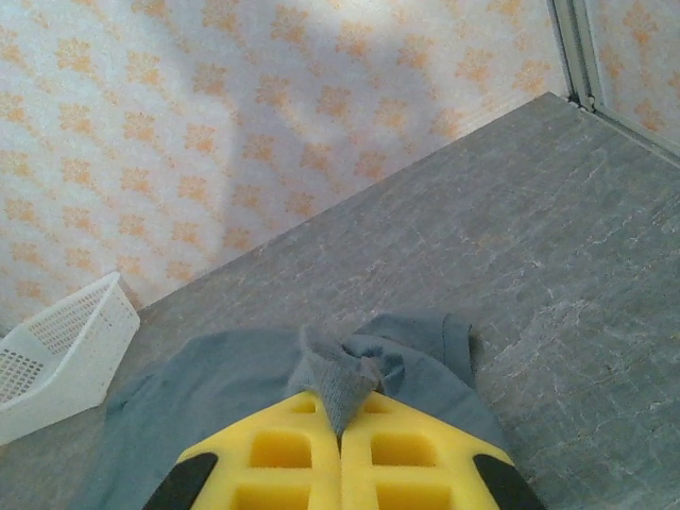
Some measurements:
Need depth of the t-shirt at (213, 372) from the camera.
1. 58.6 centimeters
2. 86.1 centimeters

1. 58.6 centimeters

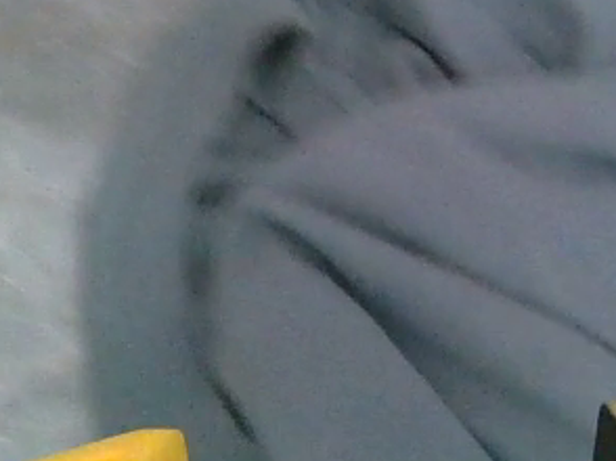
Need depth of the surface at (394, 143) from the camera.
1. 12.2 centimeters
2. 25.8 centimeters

2. 25.8 centimeters

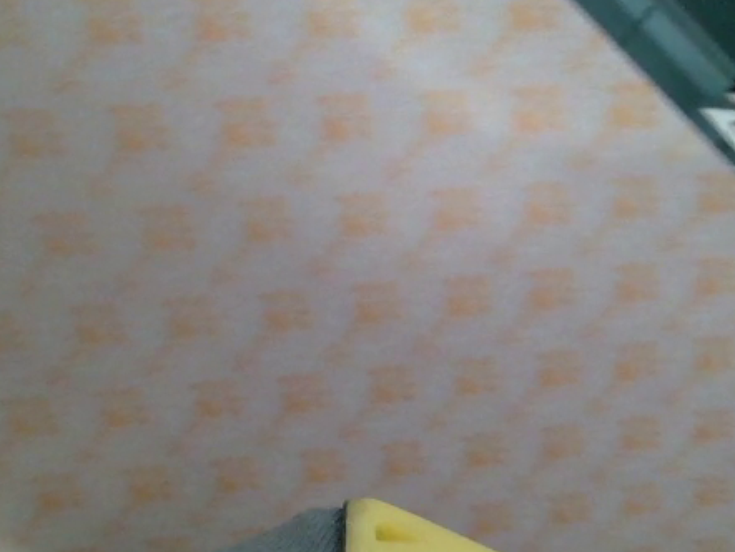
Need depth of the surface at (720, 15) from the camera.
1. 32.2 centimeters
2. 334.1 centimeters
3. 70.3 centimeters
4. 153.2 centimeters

2. 334.1 centimeters

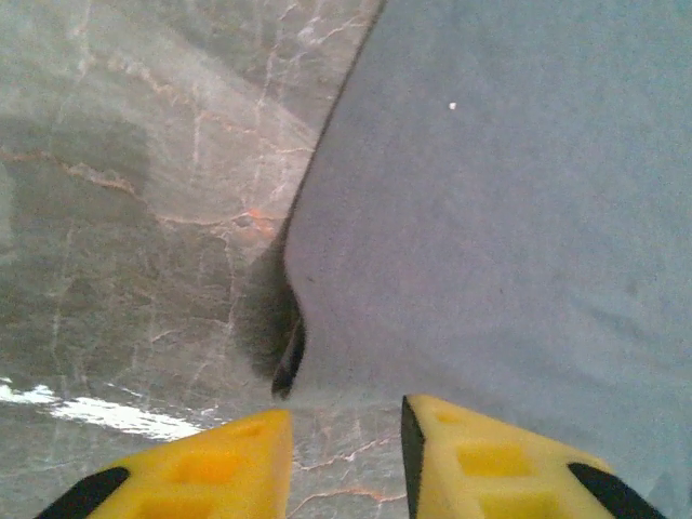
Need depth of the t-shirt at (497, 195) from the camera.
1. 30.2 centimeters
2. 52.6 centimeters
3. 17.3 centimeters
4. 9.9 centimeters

3. 17.3 centimeters

